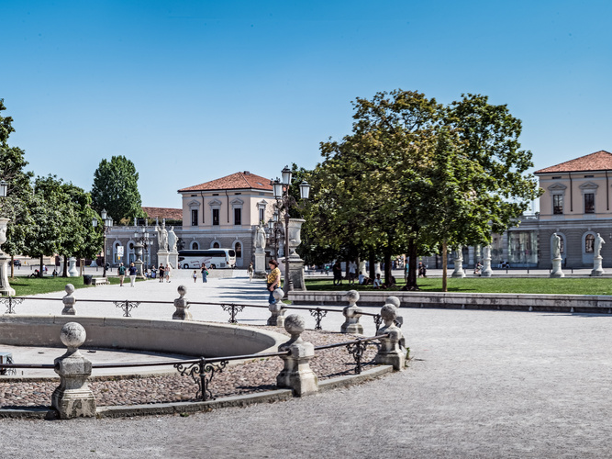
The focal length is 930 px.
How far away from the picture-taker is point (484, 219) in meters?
32.5

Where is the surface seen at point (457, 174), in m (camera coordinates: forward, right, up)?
(32.54, 5.09, 1.86)

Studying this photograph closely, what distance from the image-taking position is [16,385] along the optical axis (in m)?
9.82

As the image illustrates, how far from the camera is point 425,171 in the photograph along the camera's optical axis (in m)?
32.2

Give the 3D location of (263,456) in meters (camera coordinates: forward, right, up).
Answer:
(7.21, -0.33, -1.75)

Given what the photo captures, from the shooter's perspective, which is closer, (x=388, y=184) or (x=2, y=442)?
(x=2, y=442)

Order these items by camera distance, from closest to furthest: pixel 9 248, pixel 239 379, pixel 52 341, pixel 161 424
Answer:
pixel 161 424 < pixel 239 379 < pixel 52 341 < pixel 9 248

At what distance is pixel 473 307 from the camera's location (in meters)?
25.3

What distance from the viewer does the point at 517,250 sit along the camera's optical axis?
77.7 metres

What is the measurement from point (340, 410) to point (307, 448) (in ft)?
5.82

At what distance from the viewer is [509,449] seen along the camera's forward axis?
7.52 m

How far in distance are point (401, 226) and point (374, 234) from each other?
3.11 ft

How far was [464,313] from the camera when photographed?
23605 mm

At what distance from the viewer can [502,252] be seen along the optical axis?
7868 centimetres

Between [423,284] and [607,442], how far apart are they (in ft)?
114

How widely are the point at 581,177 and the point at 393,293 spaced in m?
52.7

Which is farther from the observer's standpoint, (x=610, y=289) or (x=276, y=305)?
(x=610, y=289)

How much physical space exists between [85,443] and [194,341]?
8.46 m

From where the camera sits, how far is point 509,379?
11.4m

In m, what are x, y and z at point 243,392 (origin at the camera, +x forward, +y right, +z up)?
(9.85, -0.66, -1.72)

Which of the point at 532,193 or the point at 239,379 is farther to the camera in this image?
the point at 532,193

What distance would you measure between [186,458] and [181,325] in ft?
30.3

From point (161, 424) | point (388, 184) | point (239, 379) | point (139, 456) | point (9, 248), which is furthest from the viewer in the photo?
point (9, 248)
